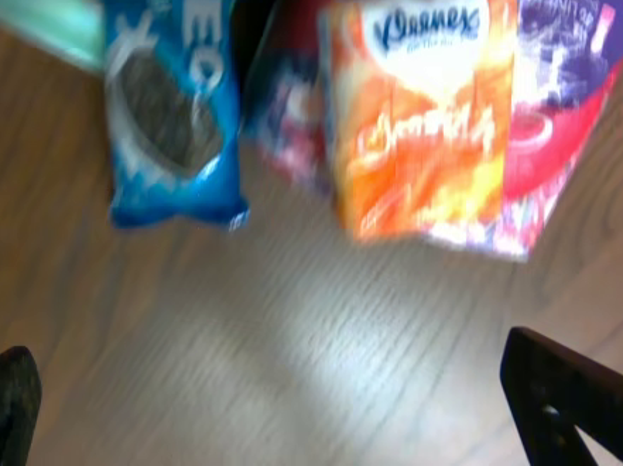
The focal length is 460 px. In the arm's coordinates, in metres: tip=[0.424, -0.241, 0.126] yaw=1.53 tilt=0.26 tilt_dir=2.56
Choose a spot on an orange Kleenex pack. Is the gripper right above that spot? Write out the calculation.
Orange Kleenex pack: at (418, 47)
Where the gripper would land: (222, 226)
Error right in the picture ≈ 0.049 m
Error up in the picture ≈ 0.072 m
Picture right, in the arm's axes = (cos(yaw), sin(yaw)) = (cos(1.53), sin(1.53)) = (0.041, 0.999)
Picture up, in the arm's axes = (-sin(yaw), cos(yaw)) = (-0.999, 0.041)
Move = error right * picture right + error up * picture up = 0.049 * (0.041, 0.999) + 0.072 * (-0.999, 0.041) = (-0.070, 0.052) m
New position = tip + move = (0.424, -0.241) + (-0.070, 0.052) = (0.354, -0.189) m
Distance to move = sqrt((-0.070)^2 + 0.052^2) = 0.087 m
Lined up (within 0.02 m)? 0.087 >= 0.02, so no
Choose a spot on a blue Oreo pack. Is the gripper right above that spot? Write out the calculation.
Blue Oreo pack: at (173, 115)
Where the gripper would land: (222, 226)
Error right in the picture ≈ -0.020 m
Error up in the picture ≈ 0.053 m
Picture right, in the arm's axes = (cos(yaw), sin(yaw)) = (cos(1.53), sin(1.53)) = (0.041, 0.999)
Picture up, in the arm's axes = (-sin(yaw), cos(yaw)) = (-0.999, 0.041)
Move = error right * picture right + error up * picture up = -0.020 * (0.041, 0.999) + 0.053 * (-0.999, 0.041) = (-0.054, -0.018) m
New position = tip + move = (0.424, -0.241) + (-0.054, -0.018) = (0.370, -0.259) m
Distance to move = sqrt((-0.054)^2 + (-0.018)^2) = 0.057 m
Lined up (within 0.02 m)? 0.057 >= 0.02, so no
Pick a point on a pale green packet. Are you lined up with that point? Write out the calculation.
Pale green packet: at (44, 6)
Where the gripper would land: (222, 226)
Error right in the picture ≈ -0.067 m
Error up in the picture ≈ 0.091 m
Picture right, in the arm's axes = (cos(yaw), sin(yaw)) = (cos(1.53), sin(1.53)) = (0.041, 0.999)
Picture up, in the arm's axes = (-sin(yaw), cos(yaw)) = (-0.999, 0.041)
Move = error right * picture right + error up * picture up = -0.067 * (0.041, 0.999) + 0.091 * (-0.999, 0.041) = (-0.094, -0.063) m
New position = tip + move = (0.424, -0.241) + (-0.094, -0.063) = (0.330, -0.304) m
Distance to move = sqrt((-0.094)^2 + (-0.063)^2) = 0.113 m
Lined up (within 0.02 m)? 0.113 >= 0.02, so no
